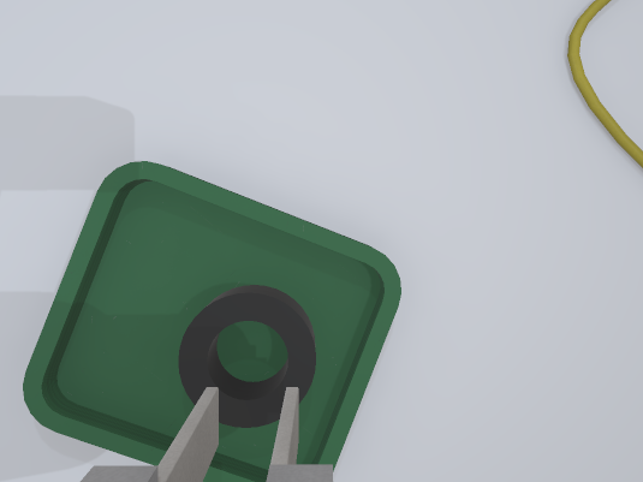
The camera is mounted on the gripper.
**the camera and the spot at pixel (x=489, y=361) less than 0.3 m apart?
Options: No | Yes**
Yes

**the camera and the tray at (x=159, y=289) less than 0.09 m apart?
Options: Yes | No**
No

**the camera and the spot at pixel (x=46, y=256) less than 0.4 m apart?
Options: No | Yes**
Yes

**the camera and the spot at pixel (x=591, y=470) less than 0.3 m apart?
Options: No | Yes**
Yes

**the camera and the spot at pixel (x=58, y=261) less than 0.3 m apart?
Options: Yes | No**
Yes

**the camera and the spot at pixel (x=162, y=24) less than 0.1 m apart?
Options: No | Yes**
No

